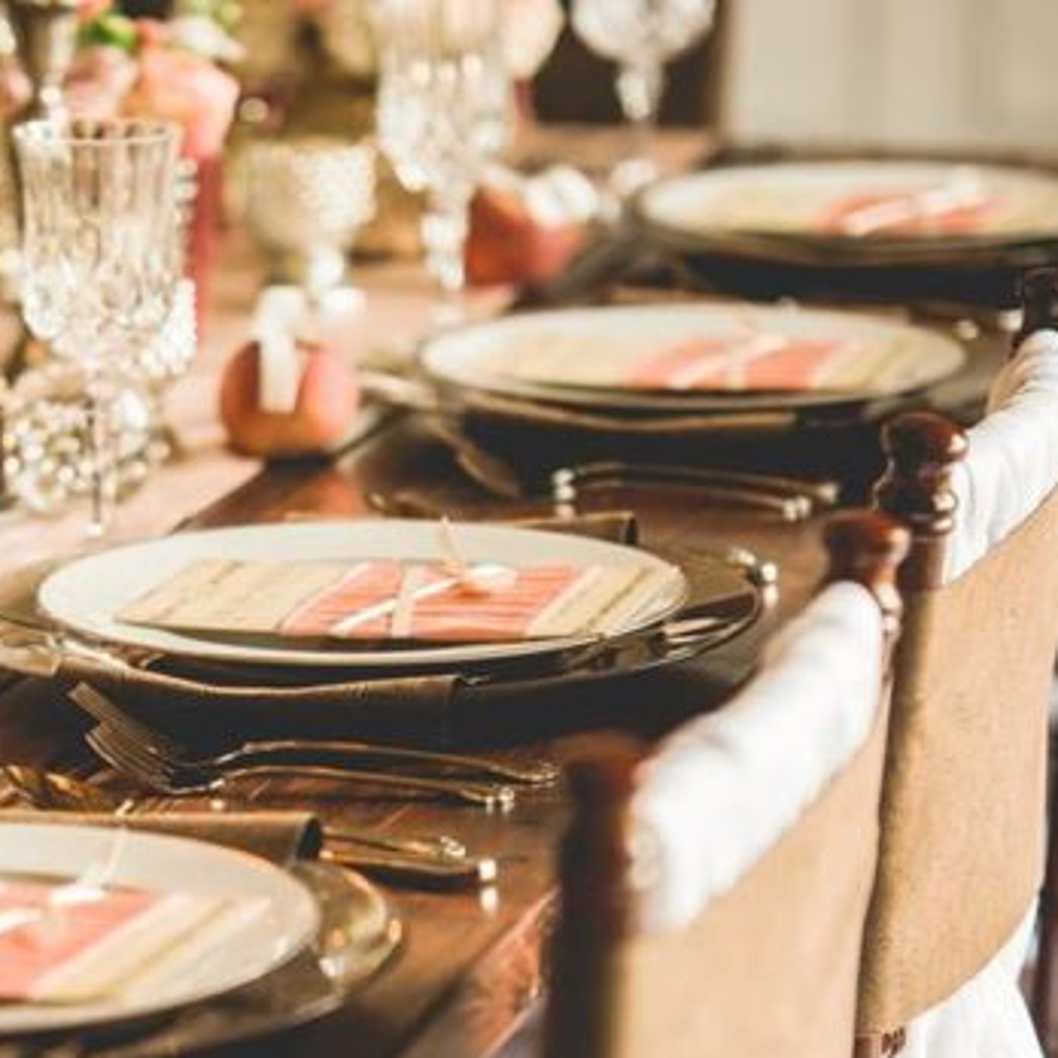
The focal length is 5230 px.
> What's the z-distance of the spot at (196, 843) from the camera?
~178.3 cm
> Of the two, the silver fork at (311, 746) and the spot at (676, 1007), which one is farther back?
the silver fork at (311, 746)
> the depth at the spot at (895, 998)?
~198.4 cm
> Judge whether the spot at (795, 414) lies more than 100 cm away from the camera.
yes
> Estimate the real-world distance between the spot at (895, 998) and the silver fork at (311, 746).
~24.5 cm
